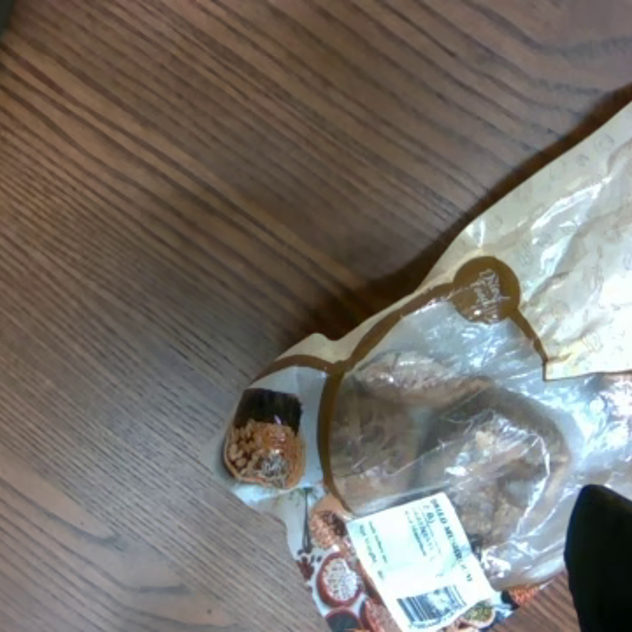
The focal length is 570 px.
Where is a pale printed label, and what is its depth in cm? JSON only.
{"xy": [422, 567], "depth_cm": 20.8}
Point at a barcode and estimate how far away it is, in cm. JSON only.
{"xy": [422, 606], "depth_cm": 20.9}
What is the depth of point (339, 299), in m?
0.22
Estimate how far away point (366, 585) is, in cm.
21.9
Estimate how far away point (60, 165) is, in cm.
23.3
